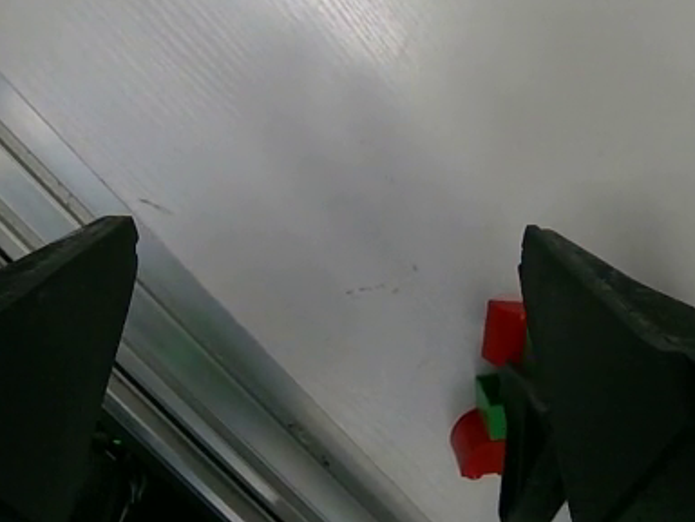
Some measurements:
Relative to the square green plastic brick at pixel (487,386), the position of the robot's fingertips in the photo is higher.
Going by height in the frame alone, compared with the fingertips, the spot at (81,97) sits higher.
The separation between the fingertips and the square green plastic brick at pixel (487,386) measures 25.5cm.
